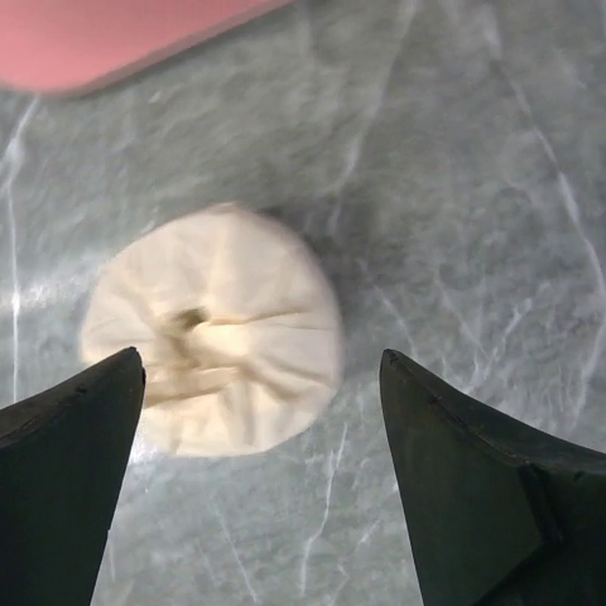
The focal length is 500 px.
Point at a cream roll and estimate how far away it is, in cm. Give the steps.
Location: (224, 330)
Edges: (142, 237), (299, 433)
Apparent size = √((299 - 142)² + (433 - 237)²) = 251 px
Physical size ≈ 10.9 cm
Distance = focal length × physical size / apparent size = 500 × 10.9 / 251 = 21.7 cm
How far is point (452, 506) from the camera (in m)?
0.087
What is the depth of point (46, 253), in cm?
33.4
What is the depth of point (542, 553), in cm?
6.0
